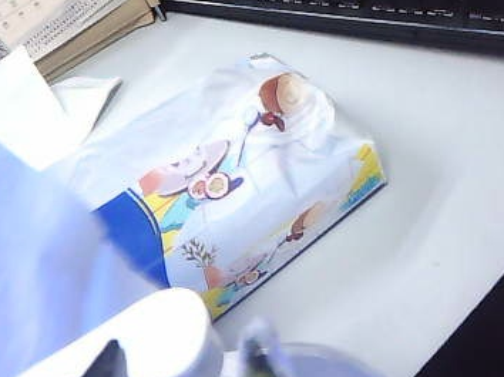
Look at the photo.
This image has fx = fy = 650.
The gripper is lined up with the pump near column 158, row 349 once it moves 7 millimeters left and 24 millimeters down.
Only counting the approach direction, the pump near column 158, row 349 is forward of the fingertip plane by 18 millimeters.
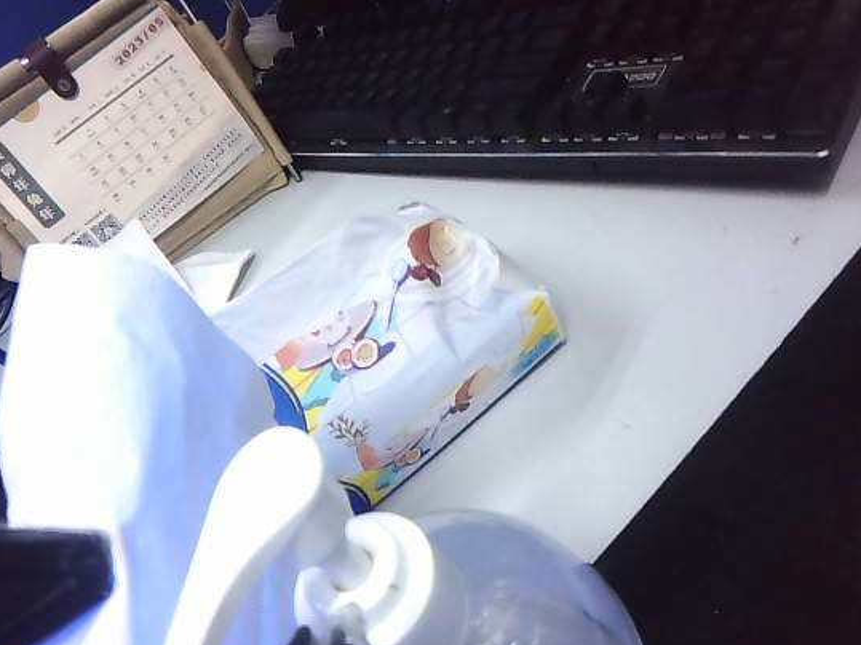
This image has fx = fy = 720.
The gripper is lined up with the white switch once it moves 10 millimeters left and 3 millimeters up.
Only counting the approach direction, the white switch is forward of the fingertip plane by 9 millimeters.
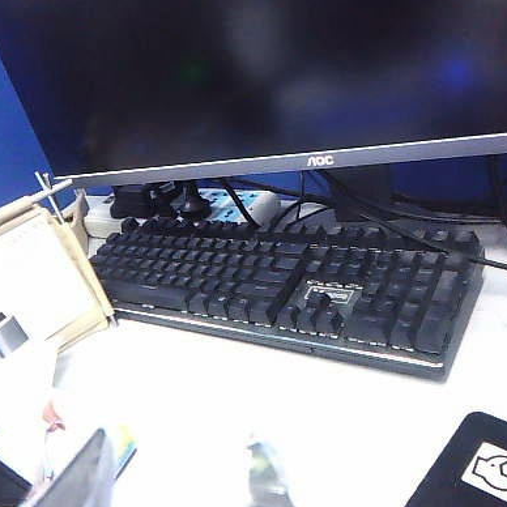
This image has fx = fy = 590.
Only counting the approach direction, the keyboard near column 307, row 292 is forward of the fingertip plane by 347 millimeters.
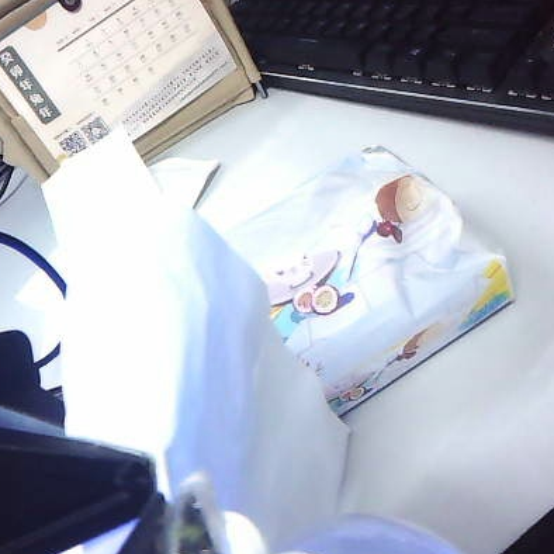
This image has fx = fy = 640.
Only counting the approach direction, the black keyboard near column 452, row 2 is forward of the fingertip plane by 372 millimeters.
